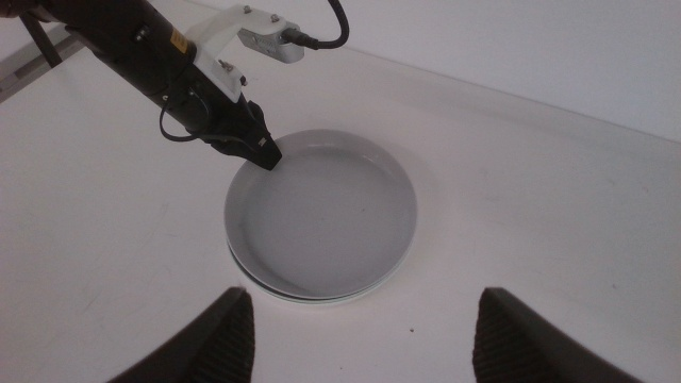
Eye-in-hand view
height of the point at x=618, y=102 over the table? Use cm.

Around 2.9 centimetres.

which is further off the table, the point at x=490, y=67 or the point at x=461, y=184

The point at x=490, y=67.

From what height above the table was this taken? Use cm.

Around 41.6 centimetres.

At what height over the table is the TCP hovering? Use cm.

Around 30.4 centimetres.

